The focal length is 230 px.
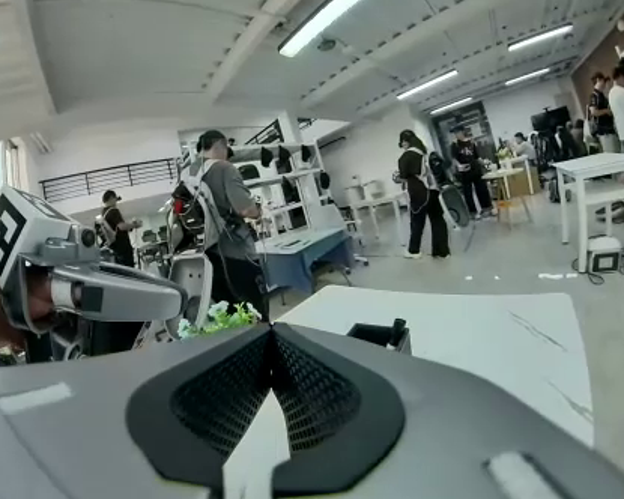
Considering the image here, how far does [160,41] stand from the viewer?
1266mm

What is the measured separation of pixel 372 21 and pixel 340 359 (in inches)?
132.95

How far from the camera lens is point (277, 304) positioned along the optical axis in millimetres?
2465

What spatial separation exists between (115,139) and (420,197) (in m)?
9.02

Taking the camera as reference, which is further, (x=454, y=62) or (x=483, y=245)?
(x=454, y=62)

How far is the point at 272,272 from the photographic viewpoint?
86.36 inches

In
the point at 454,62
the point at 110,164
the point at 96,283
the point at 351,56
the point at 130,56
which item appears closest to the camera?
the point at 96,283

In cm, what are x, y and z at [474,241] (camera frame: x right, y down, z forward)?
(212.2, -4.9, 271.8)

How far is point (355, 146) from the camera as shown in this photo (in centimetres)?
488.8

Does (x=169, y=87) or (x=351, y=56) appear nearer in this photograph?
(x=169, y=87)

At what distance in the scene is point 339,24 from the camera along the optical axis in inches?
73.66

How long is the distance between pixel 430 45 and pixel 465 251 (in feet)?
10.64

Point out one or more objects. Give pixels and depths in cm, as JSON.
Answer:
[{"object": "plant", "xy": [223, 320], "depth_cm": 40.8}, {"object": "pen holder", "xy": [376, 335], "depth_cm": 35.8}]

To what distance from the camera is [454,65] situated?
3391 mm

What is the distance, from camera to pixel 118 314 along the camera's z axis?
126 mm

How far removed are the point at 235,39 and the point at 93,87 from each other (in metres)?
1.69

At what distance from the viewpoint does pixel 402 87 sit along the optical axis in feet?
13.85

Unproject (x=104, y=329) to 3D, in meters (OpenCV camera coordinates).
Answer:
(-0.179, 0.080, 0.149)
